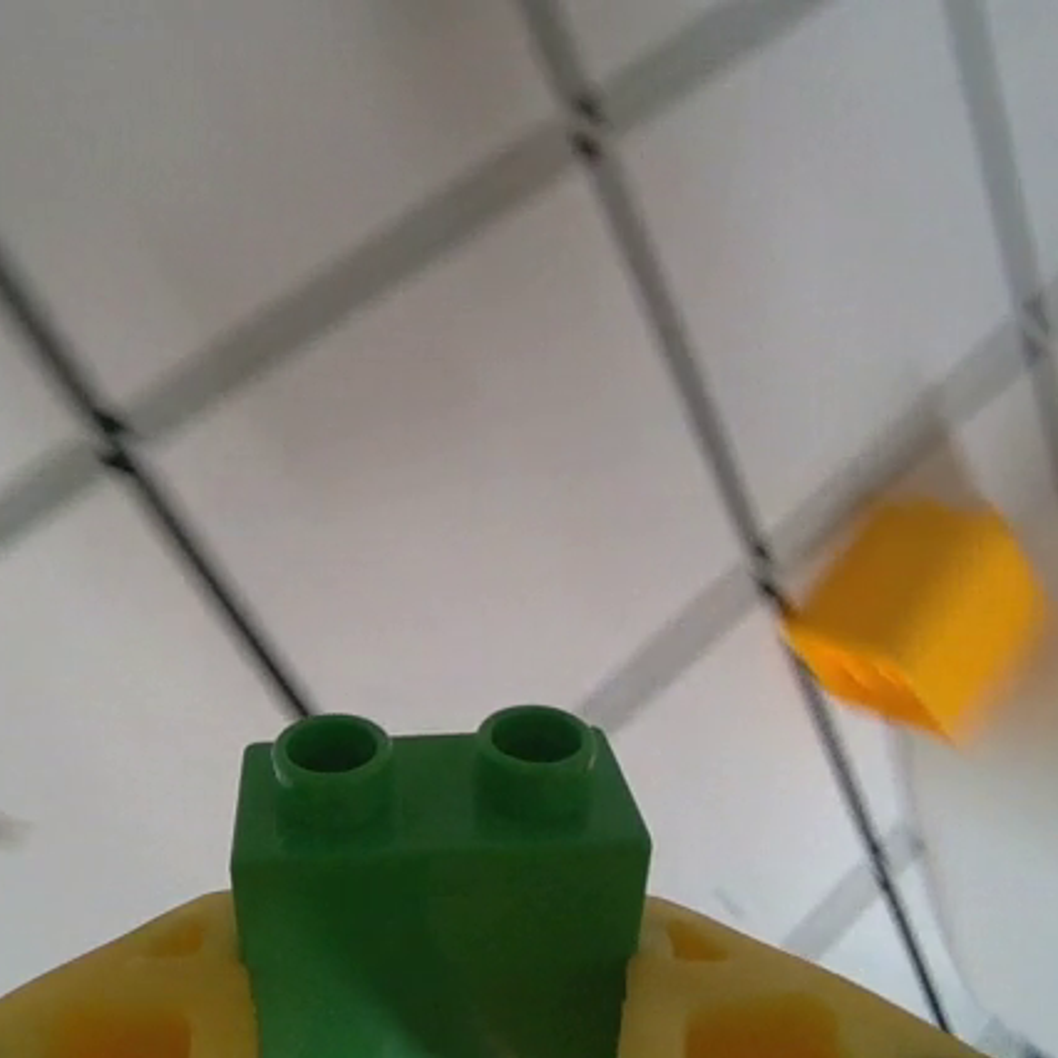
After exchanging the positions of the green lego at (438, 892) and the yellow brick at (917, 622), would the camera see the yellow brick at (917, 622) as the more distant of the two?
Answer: No
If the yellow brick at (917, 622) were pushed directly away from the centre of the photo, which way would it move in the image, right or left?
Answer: Right
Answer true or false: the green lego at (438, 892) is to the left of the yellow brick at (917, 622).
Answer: True
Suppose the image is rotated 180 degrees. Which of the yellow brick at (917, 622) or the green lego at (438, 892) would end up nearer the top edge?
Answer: The green lego
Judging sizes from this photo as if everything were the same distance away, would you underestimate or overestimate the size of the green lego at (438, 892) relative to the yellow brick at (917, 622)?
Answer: Overestimate
